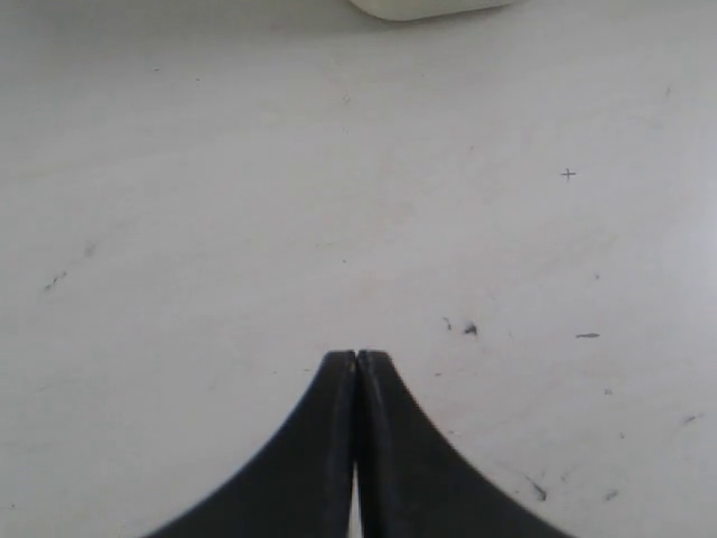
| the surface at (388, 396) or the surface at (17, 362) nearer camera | The surface at (388, 396). |
